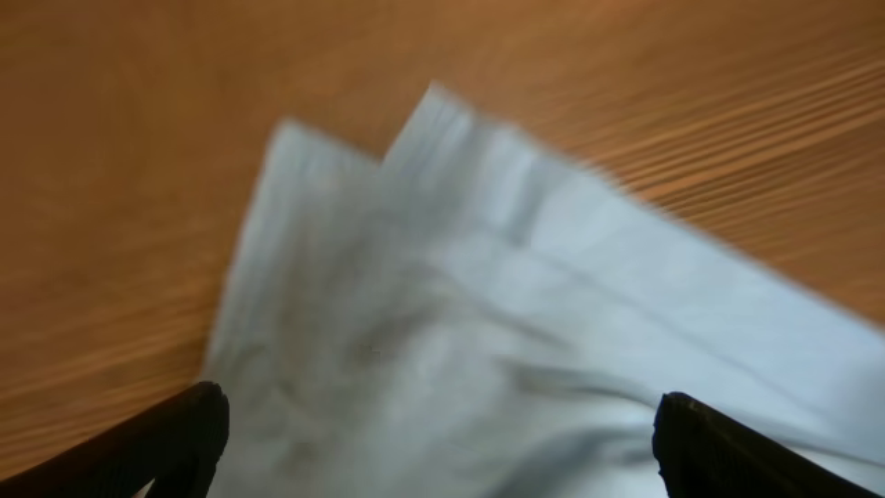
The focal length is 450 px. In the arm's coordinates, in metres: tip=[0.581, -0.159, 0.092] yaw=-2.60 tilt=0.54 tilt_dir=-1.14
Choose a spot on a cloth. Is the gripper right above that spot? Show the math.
Cloth: at (472, 305)
Going straight down, the gripper lands at: (426, 348)
Error right in the image ~ 0.019 m
Error up in the image ~ 0.018 m
Image right, in the arm's axes = (cos(yaw), sin(yaw)) = (cos(-2.60), sin(-2.60)) = (-0.857, -0.516)
Image up, in the arm's axes = (-sin(yaw), cos(yaw)) = (0.516, -0.857)
Move = error right * image right + error up * image up = 0.019 * (-0.857, -0.516) + 0.018 * (0.516, -0.857) = (-0.007, -0.025) m
Target = tip + move = (0.581, -0.159) + (-0.007, -0.025) = (0.574, -0.184) m
Distance to move = sqrt((-0.007)**2 + (-0.025)**2) = 0.026 m
Lined up (within 0.02 m)? 0.026 >= 0.02, so no
